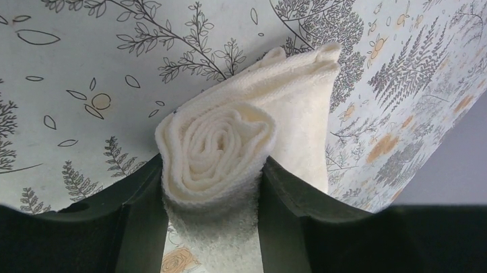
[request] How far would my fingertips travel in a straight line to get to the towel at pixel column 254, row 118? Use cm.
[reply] 3.0 cm.
